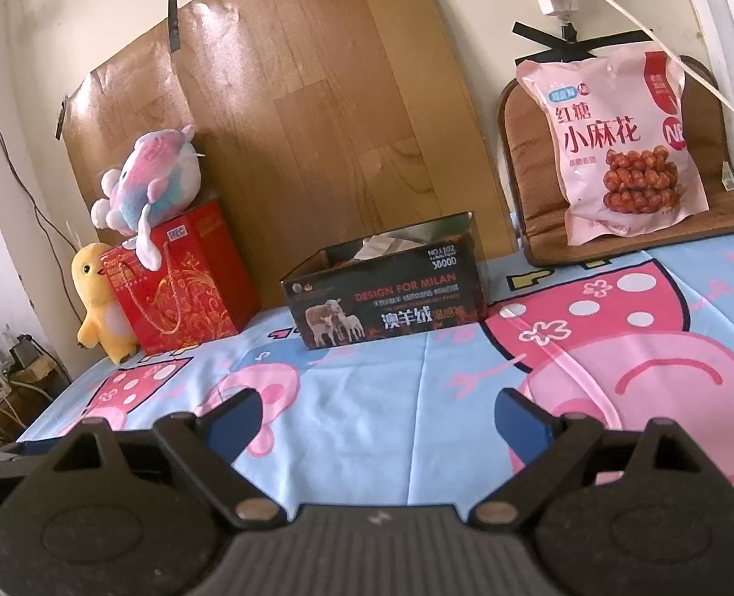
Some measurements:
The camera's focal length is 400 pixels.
Prompt: Of the point at <463, 173> and the point at <697, 220>, which lies nearer to the camera?
Response: The point at <697, 220>, by the look of it.

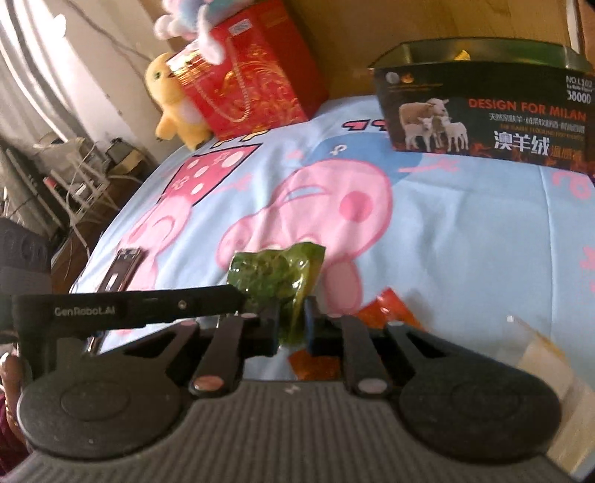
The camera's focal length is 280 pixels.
Prompt: Of the point at <327, 246> and the point at <126, 163>, which lies nearer to the camera?
Response: The point at <327, 246>, by the look of it.

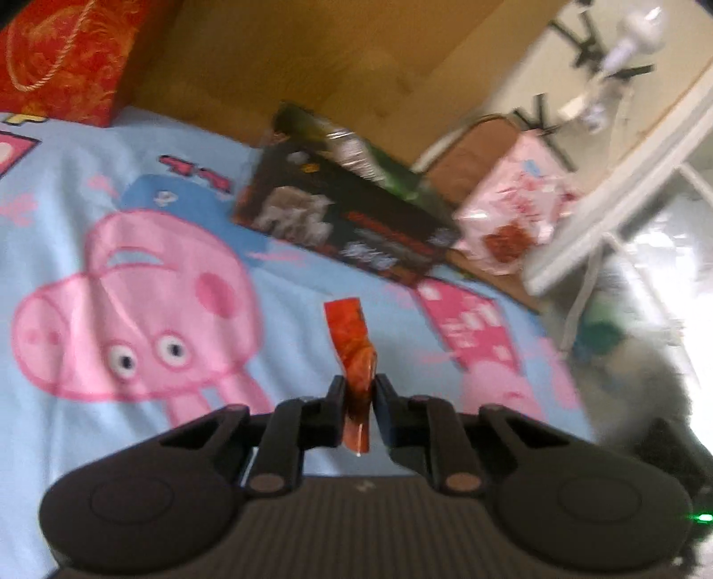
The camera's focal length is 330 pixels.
Prompt: Of the point at <139, 190> and the point at <88, 336>, which lies nearer to the camera?
Response: The point at <88, 336>, by the look of it.

